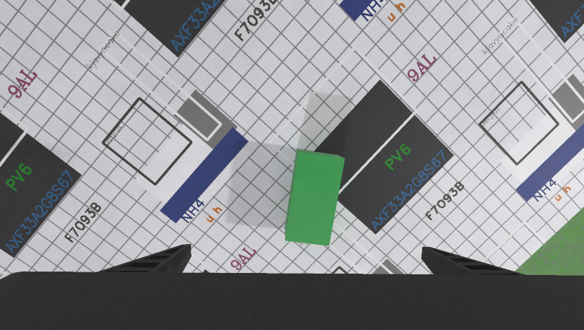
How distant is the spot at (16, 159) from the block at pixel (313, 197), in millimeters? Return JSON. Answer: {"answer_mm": 213}
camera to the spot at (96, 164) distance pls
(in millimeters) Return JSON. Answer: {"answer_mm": 177}
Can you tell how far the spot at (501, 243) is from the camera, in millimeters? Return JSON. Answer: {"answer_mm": 200}
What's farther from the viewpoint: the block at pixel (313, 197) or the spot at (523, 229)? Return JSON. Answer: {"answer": "spot at (523, 229)"}
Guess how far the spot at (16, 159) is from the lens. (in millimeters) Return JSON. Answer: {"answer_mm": 174}
